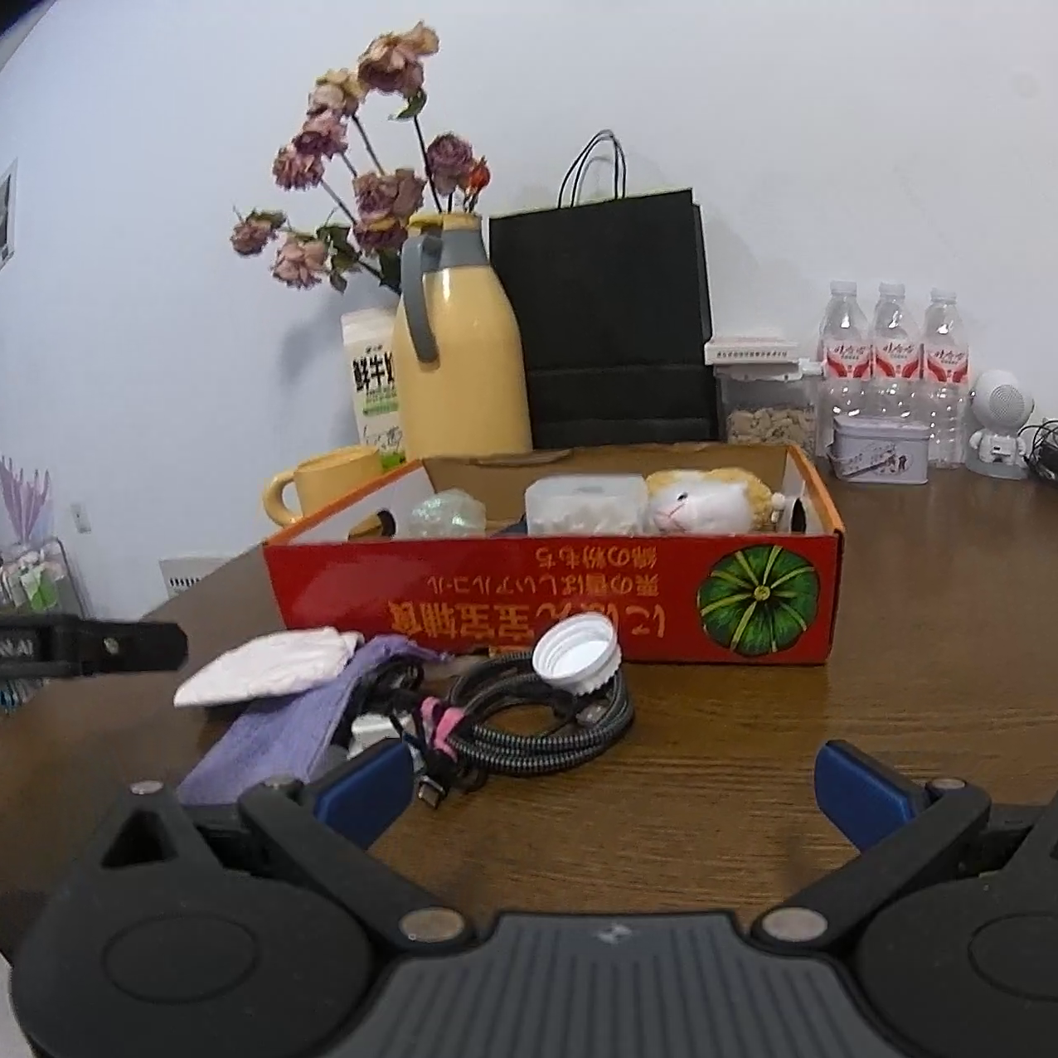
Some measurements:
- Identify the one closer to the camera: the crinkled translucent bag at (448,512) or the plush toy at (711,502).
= plush toy
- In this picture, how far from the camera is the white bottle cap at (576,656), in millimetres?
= 285
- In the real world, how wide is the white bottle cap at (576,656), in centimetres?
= 4.1
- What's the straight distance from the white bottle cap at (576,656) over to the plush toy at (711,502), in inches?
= 5.7
